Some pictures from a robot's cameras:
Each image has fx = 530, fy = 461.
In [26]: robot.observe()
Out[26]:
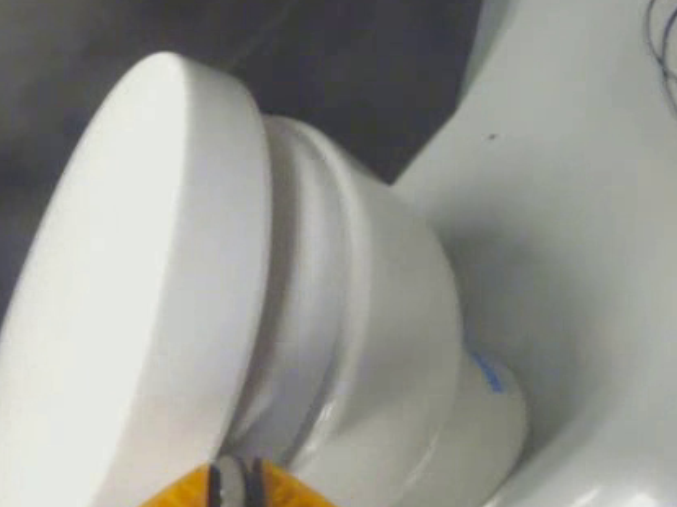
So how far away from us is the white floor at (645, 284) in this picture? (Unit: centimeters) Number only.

42.4

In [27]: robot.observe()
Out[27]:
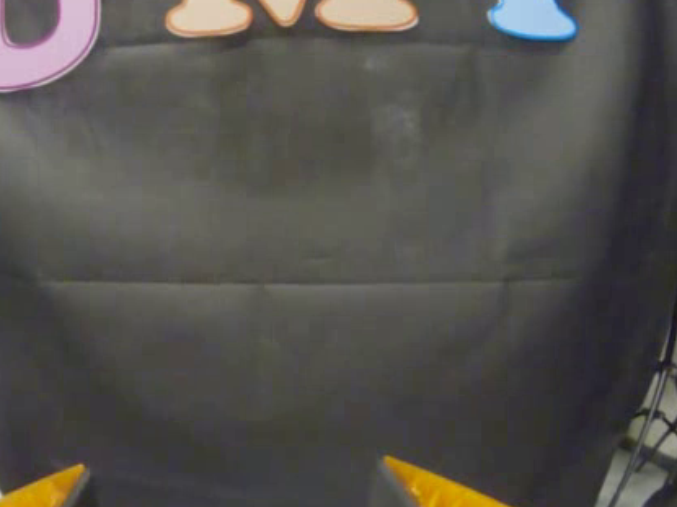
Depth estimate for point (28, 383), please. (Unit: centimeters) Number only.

71.3

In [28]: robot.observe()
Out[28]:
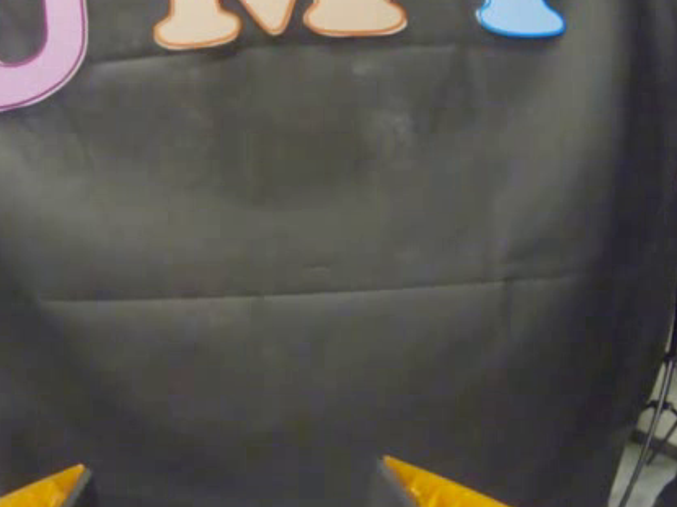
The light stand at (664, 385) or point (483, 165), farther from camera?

light stand at (664, 385)

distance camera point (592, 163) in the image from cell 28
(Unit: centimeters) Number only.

77.0

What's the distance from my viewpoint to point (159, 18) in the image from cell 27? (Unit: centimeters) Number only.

69.0

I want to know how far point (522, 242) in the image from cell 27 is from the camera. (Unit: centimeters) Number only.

75.7

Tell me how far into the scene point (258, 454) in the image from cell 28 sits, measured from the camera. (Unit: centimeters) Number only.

73.2

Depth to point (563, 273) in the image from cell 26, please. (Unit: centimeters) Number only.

50.2

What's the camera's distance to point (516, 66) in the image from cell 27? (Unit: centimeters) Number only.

75.4

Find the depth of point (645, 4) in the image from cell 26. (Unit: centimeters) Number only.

52.5

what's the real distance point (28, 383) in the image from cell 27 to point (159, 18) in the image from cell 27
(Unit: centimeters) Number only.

68.1

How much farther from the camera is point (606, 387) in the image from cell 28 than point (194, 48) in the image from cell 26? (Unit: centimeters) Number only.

22.8

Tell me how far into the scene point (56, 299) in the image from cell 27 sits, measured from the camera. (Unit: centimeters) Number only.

70.9

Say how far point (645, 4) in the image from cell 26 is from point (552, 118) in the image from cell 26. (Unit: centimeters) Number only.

23.4

